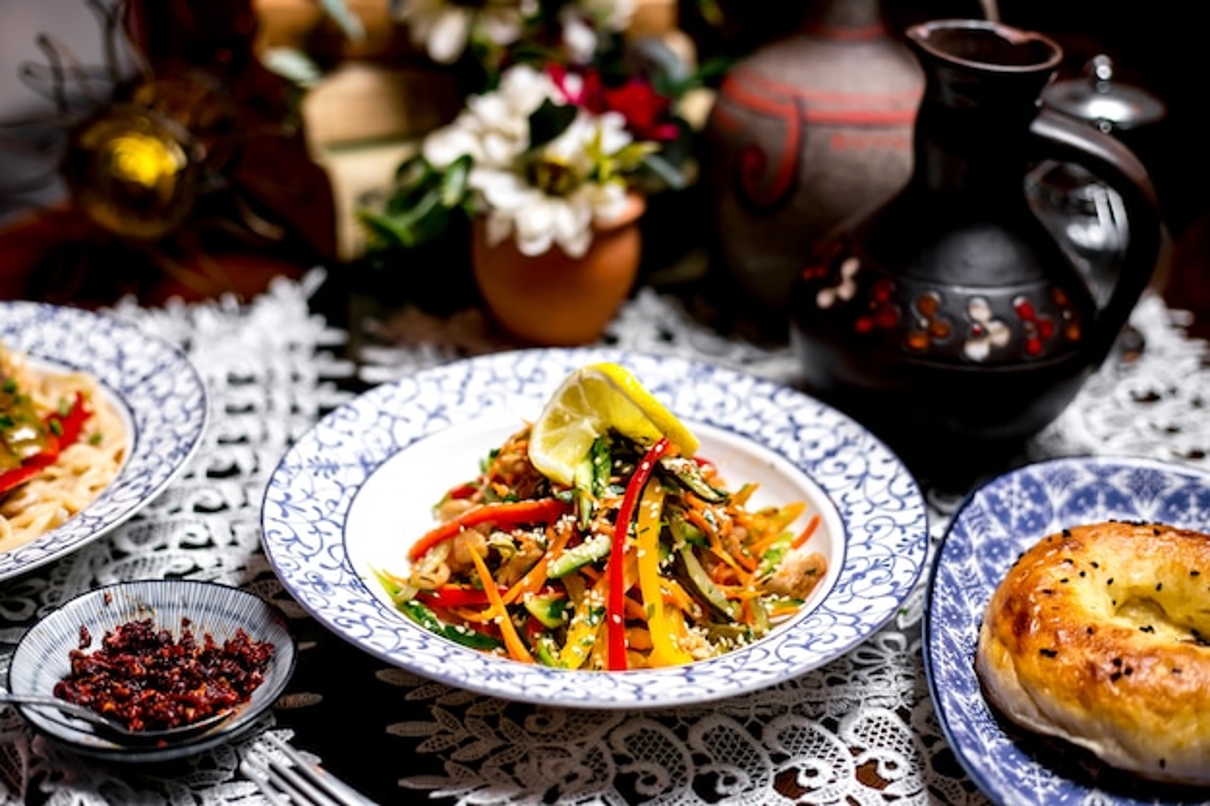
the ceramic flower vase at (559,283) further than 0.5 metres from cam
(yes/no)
Yes.
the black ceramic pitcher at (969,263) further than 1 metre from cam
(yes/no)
No.
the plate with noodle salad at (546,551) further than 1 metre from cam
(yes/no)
No.
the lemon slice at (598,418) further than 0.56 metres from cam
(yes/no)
Yes.
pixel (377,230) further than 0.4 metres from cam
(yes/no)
Yes.
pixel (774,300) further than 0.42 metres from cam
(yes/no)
Yes.
